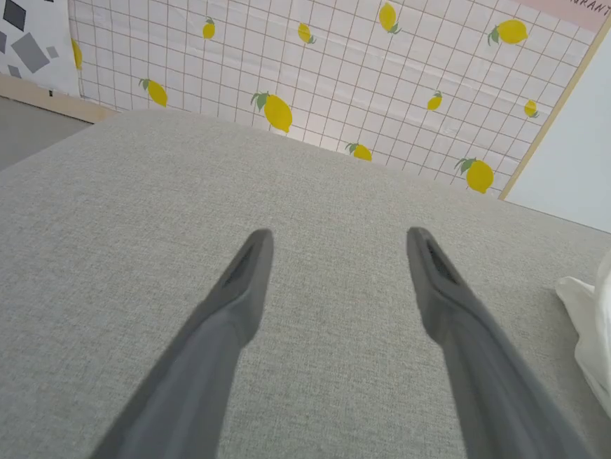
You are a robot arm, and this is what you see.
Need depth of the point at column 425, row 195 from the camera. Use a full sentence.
The point at column 425, row 195 has a depth from the camera of 395 millimeters.
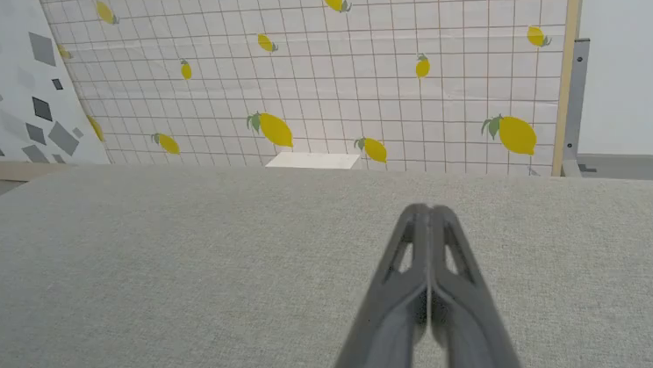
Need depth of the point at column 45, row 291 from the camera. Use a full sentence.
The point at column 45, row 291 has a depth from the camera of 391 millimeters.
